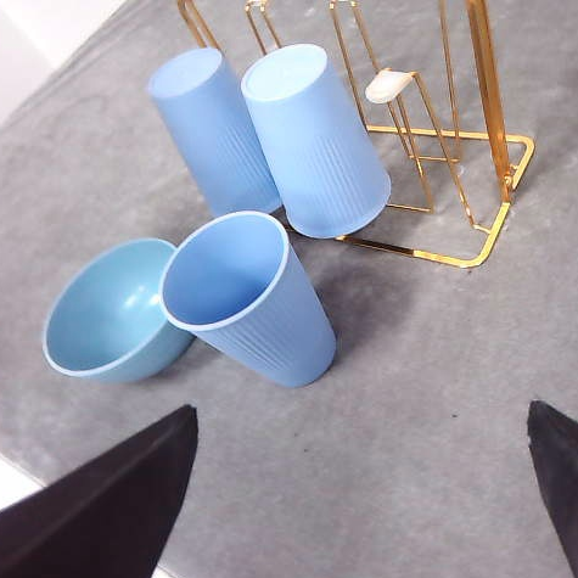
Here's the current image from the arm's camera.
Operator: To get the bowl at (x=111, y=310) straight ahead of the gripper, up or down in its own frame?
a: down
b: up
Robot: a
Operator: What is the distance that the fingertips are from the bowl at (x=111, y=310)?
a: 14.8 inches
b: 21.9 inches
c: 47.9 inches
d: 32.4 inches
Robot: a
